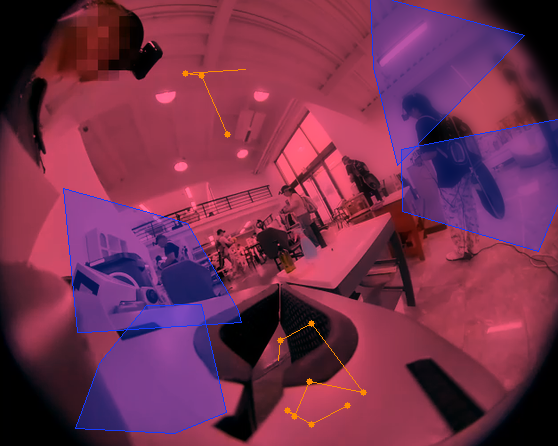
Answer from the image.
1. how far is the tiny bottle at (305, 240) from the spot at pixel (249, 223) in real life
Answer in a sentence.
Measured point to point, the spot at pixel (249, 223) and the tiny bottle at (305, 240) are 6.99 meters apart.
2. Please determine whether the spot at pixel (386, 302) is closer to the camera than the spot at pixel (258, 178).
Yes.
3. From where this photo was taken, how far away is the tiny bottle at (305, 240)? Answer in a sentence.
The range from the camera to the tiny bottle at (305, 240) is 0.77 meters.
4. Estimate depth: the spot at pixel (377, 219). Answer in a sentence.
From where the picture was taken, the spot at pixel (377, 219) is about 0.76 meters away.
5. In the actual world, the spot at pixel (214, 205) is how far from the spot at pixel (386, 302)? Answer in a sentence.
The straight-line distance between the spot at pixel (214, 205) and the spot at pixel (386, 302) is 7.15 meters.
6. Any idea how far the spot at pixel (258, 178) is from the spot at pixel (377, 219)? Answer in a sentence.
The spot at pixel (377, 219) lies at a distance from the spot at pixel (258, 178) of about 7.70 meters.
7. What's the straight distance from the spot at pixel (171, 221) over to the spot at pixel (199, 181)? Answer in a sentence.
Measured point to point, the spot at pixel (171, 221) and the spot at pixel (199, 181) are 2.46 meters apart.
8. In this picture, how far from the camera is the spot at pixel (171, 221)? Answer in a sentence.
Looking through the camera, the spot at pixel (171, 221) is about 5.60 meters away.
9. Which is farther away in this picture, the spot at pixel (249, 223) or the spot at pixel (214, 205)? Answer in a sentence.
As for the spot at pixel (249, 223) and the spot at pixel (214, 205), the farther away is the spot at pixel (249, 223).
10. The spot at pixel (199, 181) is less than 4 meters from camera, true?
No.
